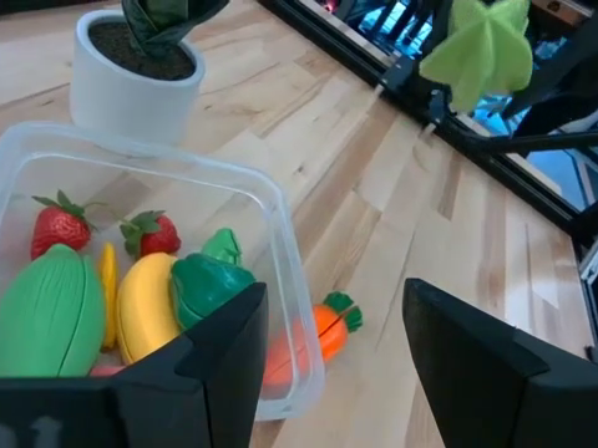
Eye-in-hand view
Input: Which way, and how far, should the hand shift sideways to be centered on the strawberry at (147, 230)? Report lengths in centimetres. Leave out the unit. Positive means right.
Output: -10.7
Input: If the gripper moves 3.2 centimeters in the direction it points, is it still short of the produce at (47, 324), or not?
Output: Yes
Input: The white pot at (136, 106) within 46 centimeters of the fingers' ends?
Output: Yes
Input: Does aligning the hand with the banana at (147, 321) involve moving right?
Output: No
